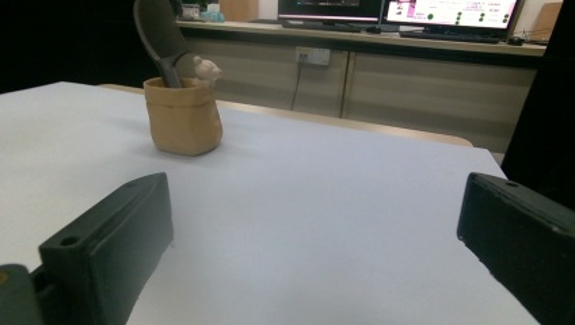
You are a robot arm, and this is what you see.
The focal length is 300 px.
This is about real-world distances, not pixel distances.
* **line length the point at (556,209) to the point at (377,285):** 6in
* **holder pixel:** (183,117)
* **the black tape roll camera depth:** black tape roll not found
